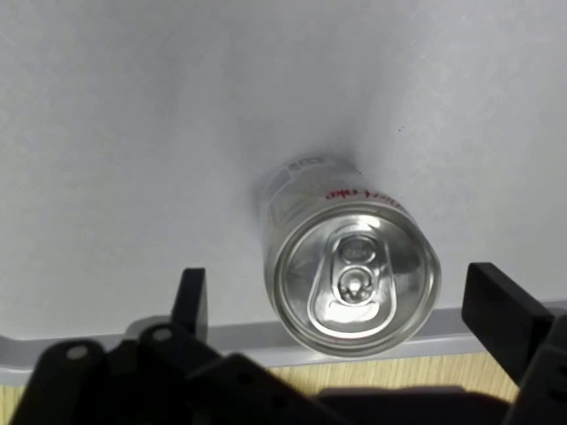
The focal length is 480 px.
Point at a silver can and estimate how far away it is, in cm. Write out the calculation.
Position in the image: (350, 258)
Edge pixels: (270, 299), (407, 213)
Apparent size = √((407 − 270)² + (299 − 213)²) = 162 px
Physical size ≈ 5.1 cm
Distance from the camera = focal length × physical size ÷ apparent size = 480 × 5.1 ÷ 162 = 15.1 cm
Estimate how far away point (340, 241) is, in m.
0.15
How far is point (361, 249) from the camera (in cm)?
15.0
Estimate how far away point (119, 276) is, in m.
0.26
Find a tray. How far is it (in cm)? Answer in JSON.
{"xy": [73, 125], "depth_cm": 24.2}
